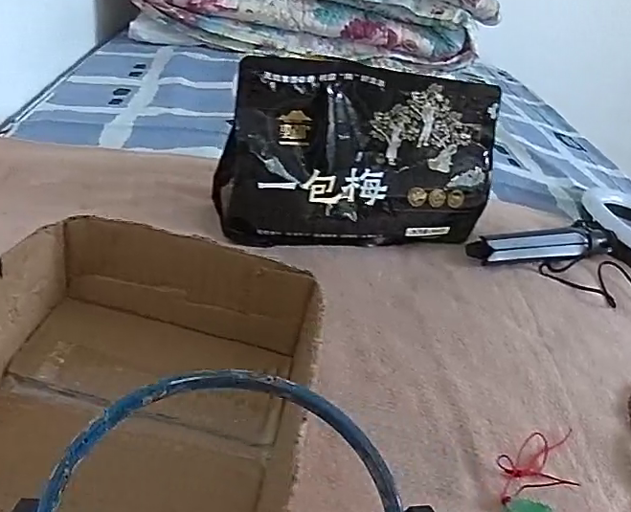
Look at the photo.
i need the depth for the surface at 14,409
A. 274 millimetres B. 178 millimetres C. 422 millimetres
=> A
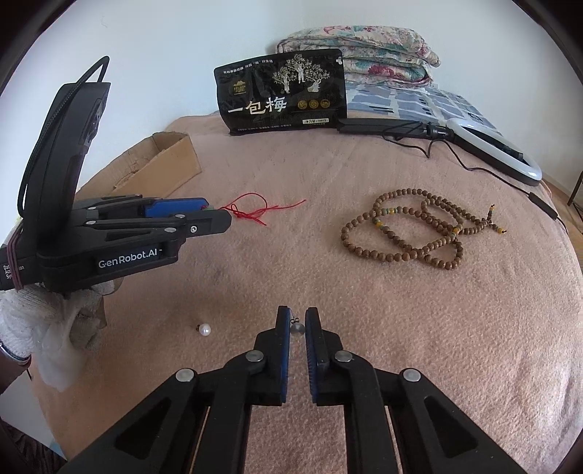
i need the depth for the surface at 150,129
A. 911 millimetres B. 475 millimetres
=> B
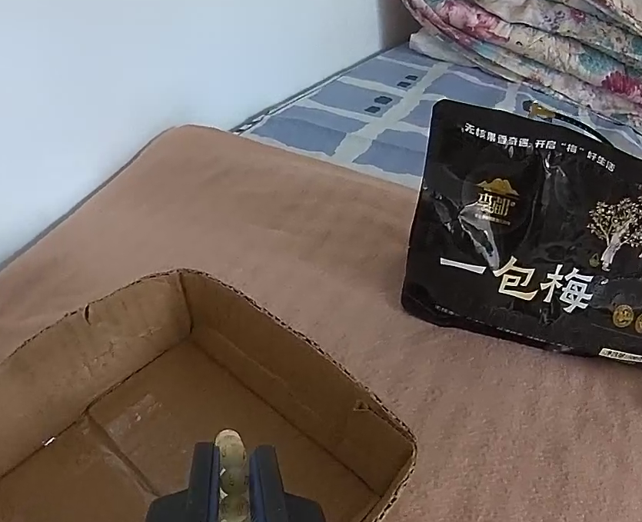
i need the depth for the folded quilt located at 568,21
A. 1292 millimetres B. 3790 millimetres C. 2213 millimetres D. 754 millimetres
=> D
